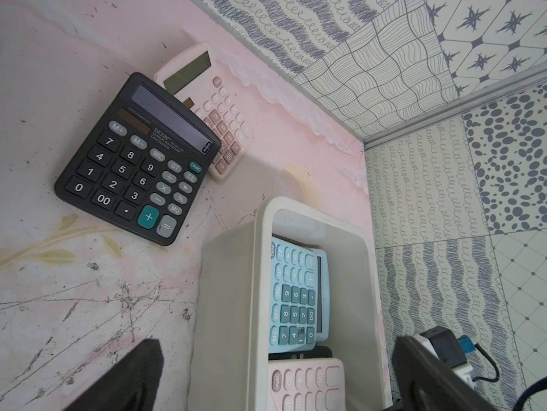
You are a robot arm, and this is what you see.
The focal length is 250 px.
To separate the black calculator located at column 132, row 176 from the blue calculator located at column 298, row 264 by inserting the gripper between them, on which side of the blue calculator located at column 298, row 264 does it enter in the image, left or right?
Left.

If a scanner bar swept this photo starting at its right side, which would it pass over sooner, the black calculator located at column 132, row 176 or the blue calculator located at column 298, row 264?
The blue calculator.

